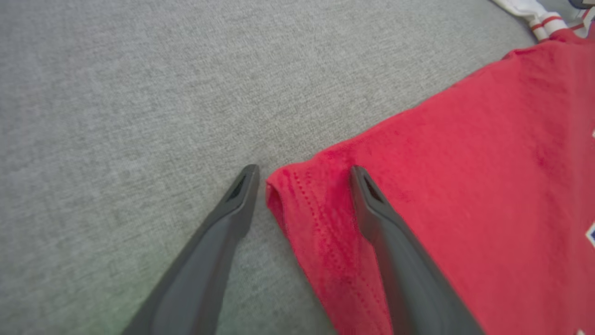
Does the camera see pixel (173, 230) at a greater distance than pixel (472, 155)? Reply YES or NO.

NO.

Does the camera see pixel (508, 234) at a greater distance than pixel (185, 207)? Reply YES or NO.

YES.

Tell me the distance from the camera to pixel (83, 161). (in centimetres)

7.8cm.

